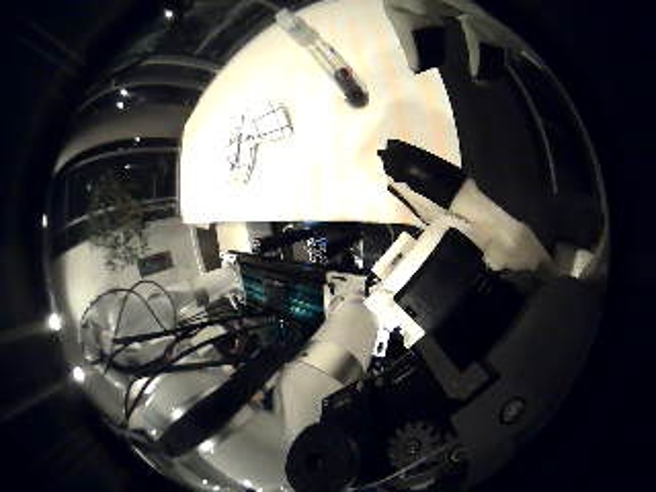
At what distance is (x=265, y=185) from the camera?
438 millimetres

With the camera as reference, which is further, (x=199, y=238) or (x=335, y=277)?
(x=199, y=238)

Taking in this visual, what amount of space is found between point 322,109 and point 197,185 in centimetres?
88.6

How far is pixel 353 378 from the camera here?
148mm

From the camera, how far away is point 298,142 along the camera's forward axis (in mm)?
354

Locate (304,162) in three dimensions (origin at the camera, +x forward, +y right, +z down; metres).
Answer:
(0.357, -0.047, -0.196)

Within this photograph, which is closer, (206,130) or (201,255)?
(206,130)

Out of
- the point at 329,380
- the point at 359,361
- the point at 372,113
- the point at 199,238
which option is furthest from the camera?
the point at 199,238

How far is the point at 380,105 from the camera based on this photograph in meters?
0.239

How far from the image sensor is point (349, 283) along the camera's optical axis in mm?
289

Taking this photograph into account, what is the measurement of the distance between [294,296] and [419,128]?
46.7 centimetres

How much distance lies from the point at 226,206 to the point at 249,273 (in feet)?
1.064

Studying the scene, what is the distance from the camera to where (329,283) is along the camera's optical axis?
310 millimetres

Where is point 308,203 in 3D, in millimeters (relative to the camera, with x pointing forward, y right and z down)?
(375, -37, -94)

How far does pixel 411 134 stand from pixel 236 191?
571mm

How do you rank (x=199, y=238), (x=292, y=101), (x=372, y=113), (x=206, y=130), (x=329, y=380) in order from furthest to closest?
(x=199, y=238), (x=206, y=130), (x=292, y=101), (x=372, y=113), (x=329, y=380)

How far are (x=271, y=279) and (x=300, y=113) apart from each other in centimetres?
45.5

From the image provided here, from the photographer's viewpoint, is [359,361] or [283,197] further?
[283,197]

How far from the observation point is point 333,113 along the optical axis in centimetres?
29.2

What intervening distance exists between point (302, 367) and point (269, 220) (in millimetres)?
402

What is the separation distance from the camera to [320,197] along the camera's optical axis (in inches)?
13.97

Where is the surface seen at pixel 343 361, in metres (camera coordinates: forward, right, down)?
(0.157, 0.024, 0.144)

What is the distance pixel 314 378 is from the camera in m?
0.133
